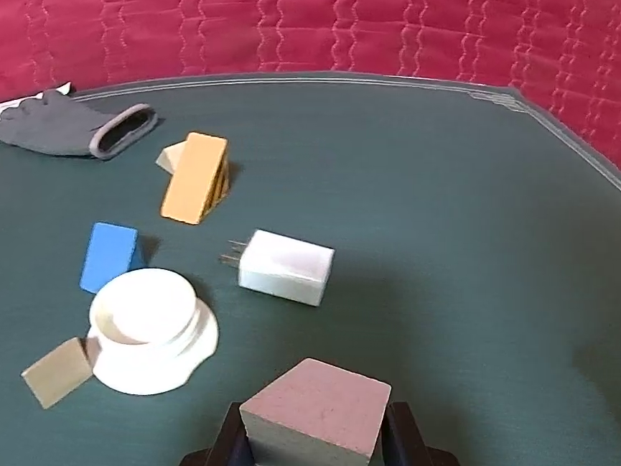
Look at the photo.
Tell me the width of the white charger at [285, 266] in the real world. 3.1 cm
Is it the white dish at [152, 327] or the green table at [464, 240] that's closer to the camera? the white dish
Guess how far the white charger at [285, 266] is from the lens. 21.8 cm
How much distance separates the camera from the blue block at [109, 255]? 22.0 cm
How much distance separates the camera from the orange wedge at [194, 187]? 27.1 cm
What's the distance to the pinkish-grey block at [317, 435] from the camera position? 9.6 cm
